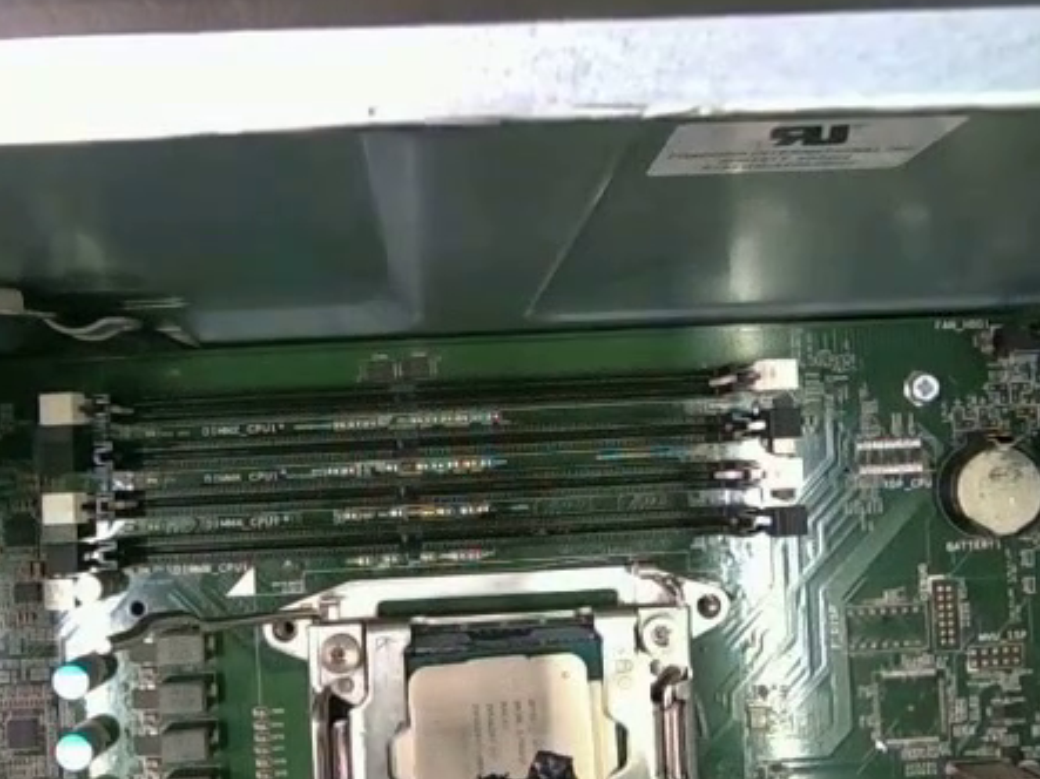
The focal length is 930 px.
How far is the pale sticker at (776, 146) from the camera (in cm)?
10.3
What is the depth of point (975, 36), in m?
0.061
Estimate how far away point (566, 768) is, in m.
0.165
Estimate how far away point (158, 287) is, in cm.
16.8
